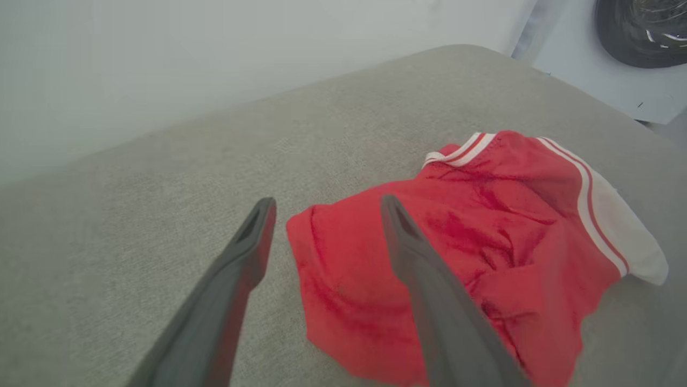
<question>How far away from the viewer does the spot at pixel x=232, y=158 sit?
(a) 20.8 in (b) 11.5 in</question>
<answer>(b) 11.5 in</answer>
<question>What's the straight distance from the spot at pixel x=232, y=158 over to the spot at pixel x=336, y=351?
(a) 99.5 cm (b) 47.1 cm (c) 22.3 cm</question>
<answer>(c) 22.3 cm</answer>
